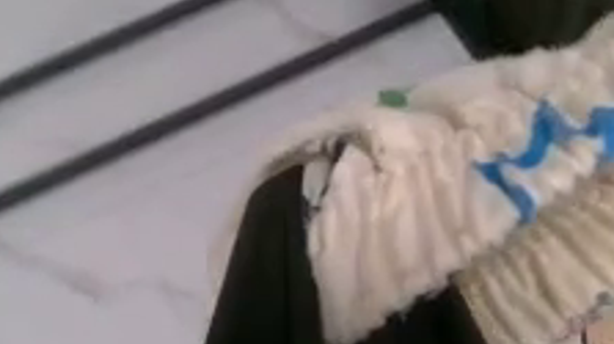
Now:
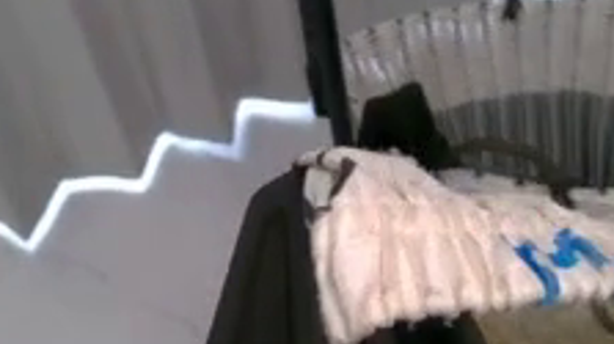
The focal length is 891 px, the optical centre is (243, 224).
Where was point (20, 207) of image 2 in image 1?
out of view
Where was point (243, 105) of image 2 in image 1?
out of view
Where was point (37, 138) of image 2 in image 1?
out of view
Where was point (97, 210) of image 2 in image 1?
out of view
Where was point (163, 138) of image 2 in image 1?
out of view
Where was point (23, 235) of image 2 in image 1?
out of view
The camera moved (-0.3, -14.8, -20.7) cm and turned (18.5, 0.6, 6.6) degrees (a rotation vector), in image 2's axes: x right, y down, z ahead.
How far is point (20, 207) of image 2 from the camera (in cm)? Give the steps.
Match in image 1: out of view, so can't triangulate
Depth ≈ 156.8 cm
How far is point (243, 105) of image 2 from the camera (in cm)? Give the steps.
Match in image 1: out of view, so can't triangulate
Depth ≈ 169.9 cm
